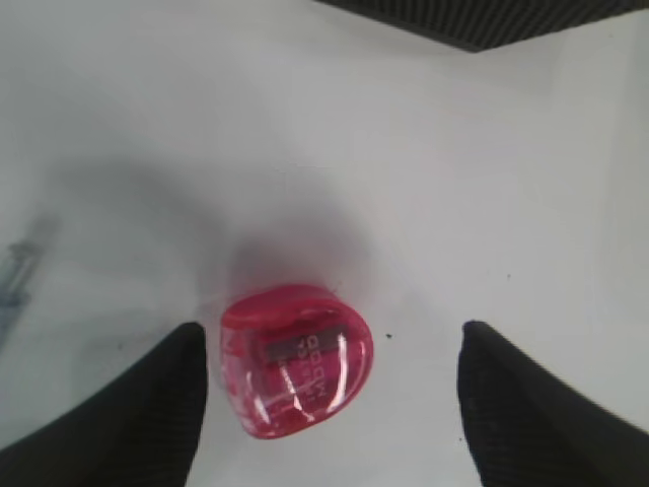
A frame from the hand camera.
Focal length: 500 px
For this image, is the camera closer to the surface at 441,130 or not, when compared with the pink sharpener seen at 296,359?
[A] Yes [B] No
[B]
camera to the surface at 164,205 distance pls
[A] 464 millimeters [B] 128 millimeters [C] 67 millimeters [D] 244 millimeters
[B]
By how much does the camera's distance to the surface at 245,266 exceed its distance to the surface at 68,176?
20 millimeters
